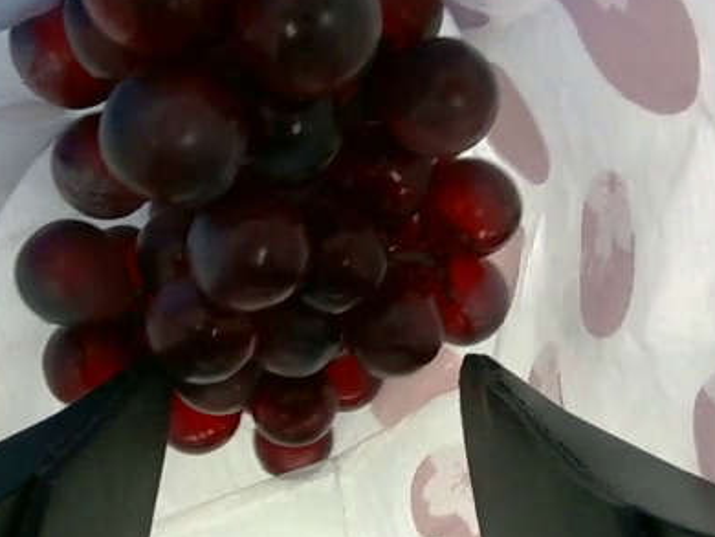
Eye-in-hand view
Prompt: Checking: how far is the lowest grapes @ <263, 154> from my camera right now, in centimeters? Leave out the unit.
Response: 12.5

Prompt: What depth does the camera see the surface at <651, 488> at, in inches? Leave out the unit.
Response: 3.2

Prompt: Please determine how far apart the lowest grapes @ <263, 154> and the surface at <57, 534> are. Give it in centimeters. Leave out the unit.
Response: 6.9

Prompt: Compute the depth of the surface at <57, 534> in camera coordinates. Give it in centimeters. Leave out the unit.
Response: 8.4

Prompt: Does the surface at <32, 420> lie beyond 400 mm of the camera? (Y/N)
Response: N

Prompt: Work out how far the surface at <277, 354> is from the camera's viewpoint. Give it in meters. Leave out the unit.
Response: 0.138

